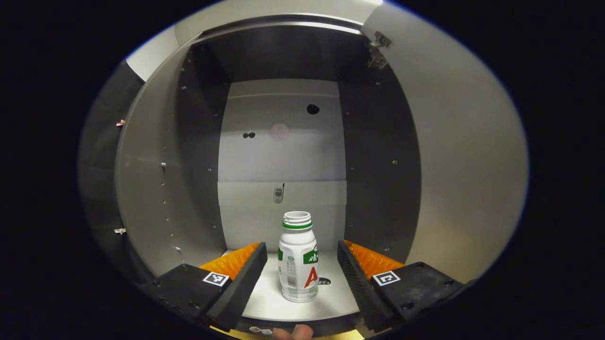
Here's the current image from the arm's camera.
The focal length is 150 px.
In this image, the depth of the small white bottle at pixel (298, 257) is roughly 164 millimetres.
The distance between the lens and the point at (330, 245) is 392 millimetres.
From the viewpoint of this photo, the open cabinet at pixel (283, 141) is 394 millimetres away.
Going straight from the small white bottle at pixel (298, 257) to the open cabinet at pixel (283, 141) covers 319 millimetres.
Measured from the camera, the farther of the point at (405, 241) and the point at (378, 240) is the point at (378, 240).
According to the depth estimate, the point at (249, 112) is 392 millimetres from the camera.
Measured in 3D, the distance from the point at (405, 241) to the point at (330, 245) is 288 millimetres.
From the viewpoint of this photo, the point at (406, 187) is 165 millimetres away.
